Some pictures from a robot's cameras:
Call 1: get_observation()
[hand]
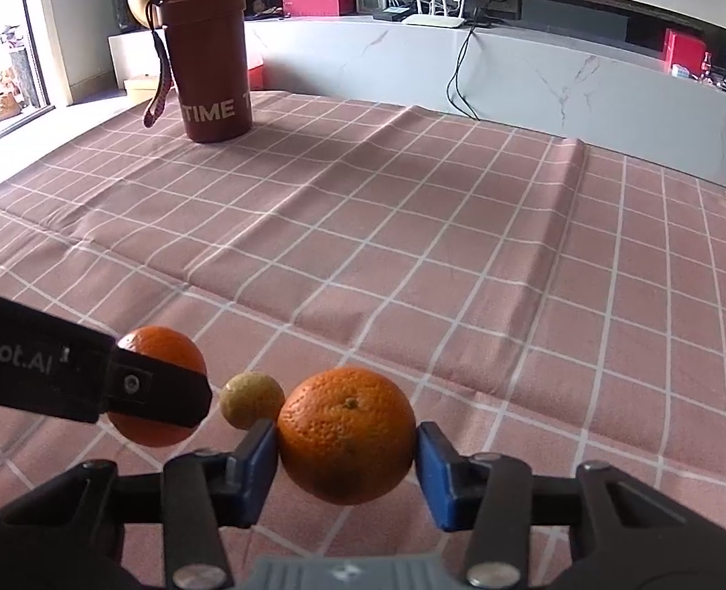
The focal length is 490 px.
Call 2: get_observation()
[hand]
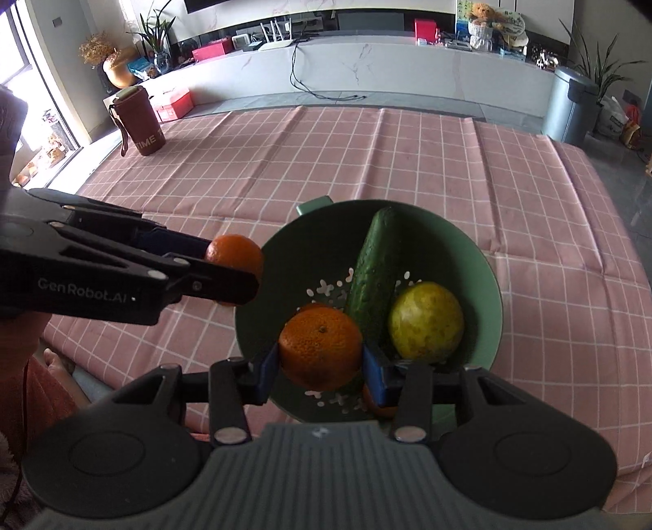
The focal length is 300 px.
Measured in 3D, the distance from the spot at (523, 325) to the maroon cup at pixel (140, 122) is 74.6 centimetres.
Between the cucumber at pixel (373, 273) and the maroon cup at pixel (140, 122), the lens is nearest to the cucumber.
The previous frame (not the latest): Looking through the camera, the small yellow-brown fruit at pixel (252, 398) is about 19.5 centimetres away.
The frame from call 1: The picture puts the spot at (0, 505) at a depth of 16.9 centimetres.
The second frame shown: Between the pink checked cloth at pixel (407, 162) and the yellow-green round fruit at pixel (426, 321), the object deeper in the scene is the pink checked cloth.
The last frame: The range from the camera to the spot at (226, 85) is 161.3 centimetres.
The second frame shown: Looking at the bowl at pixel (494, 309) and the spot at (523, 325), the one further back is the spot at (523, 325).
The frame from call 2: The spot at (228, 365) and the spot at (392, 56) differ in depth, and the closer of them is the spot at (228, 365).
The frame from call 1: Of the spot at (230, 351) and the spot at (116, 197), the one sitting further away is the spot at (116, 197).
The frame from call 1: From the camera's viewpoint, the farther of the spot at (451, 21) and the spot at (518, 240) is the spot at (451, 21).
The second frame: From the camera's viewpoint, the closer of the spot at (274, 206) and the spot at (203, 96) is the spot at (274, 206).
